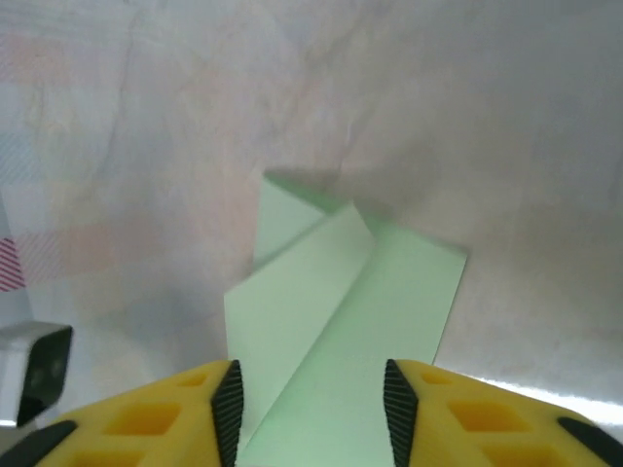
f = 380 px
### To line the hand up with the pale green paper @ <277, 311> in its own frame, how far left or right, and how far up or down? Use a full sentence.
Aligning the claw with the pale green paper @ <277, 311> in the end effector's frame takes 0.6 in left and 1.6 in down.

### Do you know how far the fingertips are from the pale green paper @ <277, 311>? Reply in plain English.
Straight-line range from the fingertips to the pale green paper @ <277, 311>: 3.5 in.

